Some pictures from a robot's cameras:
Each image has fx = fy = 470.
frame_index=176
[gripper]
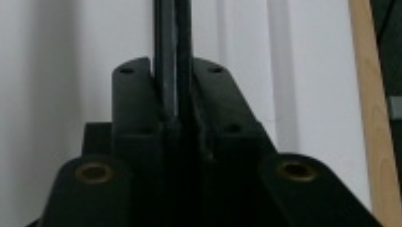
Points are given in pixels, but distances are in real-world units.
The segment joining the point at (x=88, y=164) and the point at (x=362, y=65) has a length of 419 mm.
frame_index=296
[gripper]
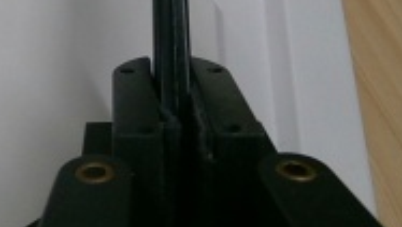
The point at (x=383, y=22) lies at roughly 265 mm from the camera.
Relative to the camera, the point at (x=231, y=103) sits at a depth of 90 mm.
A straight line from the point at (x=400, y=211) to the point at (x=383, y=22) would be 97 mm long.
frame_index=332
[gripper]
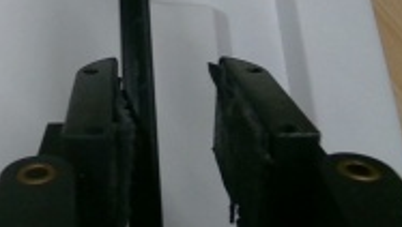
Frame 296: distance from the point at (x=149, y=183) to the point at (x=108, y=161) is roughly 9 mm
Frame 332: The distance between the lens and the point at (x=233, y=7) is 168 mm.
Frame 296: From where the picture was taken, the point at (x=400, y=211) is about 243 mm away.
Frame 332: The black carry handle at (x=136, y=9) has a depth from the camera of 109 mm.
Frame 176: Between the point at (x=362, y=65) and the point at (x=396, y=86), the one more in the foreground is the point at (x=362, y=65).
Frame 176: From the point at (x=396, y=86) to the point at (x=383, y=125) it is 1118 mm.
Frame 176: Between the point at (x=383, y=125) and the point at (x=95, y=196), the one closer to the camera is the point at (x=95, y=196).
